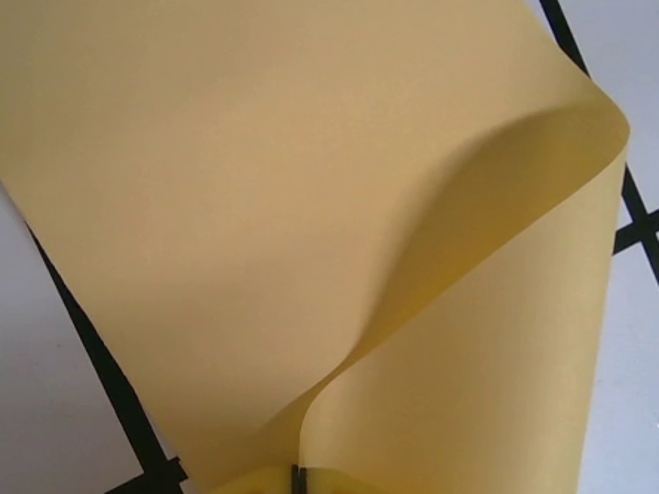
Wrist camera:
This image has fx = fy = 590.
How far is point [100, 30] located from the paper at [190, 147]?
2.3 cm

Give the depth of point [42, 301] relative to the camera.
8.7 cm

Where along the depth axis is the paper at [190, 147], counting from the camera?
9.5 cm

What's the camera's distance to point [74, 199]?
9.0 cm

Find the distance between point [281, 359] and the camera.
9.5 cm

